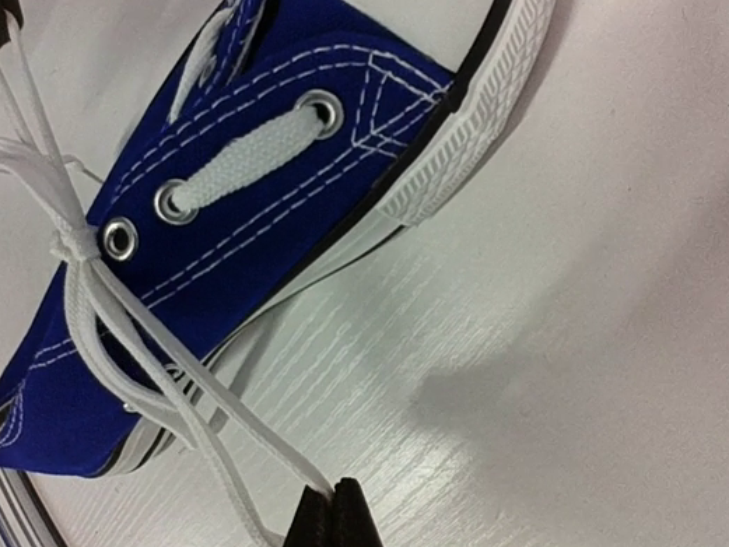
Depth-wise, how much farther is the spot at pixel [266, 326] than the spot at pixel [93, 273]? [cm] Number only.
5.7
What distance is the spot at pixel [591, 81] from the camera at? [cm] Number only.
10.6
How far apart, point to point, are the spot at pixel [288, 167] and the spot at pixel [591, 81]? [cm] Number only.
7.9
Is the spot at pixel [195, 49] less than 6cm out from the lens? Answer yes or no.
no
Camera-to-spot at pixel [288, 167] range? [cm] Number only.
9.1
